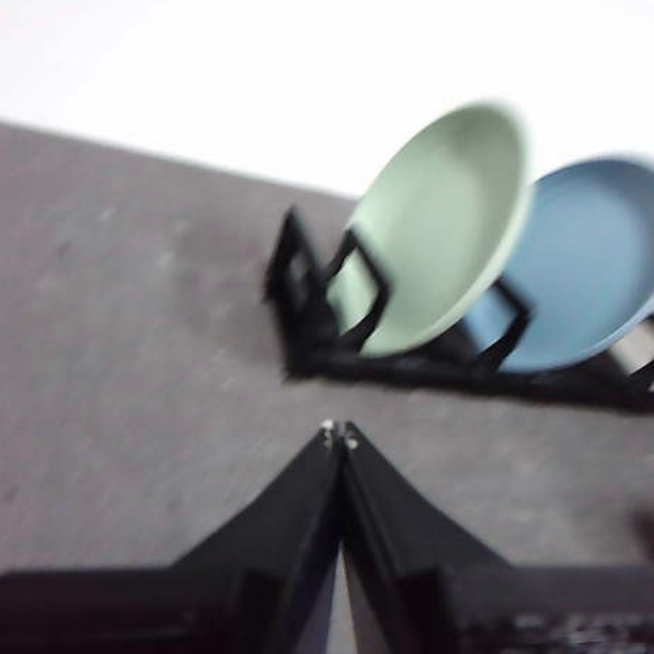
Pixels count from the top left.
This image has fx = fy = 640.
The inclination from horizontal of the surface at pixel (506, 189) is 88 degrees.
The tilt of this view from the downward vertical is 62 degrees.
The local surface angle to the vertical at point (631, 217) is 22 degrees.
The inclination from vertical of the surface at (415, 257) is 26 degrees.
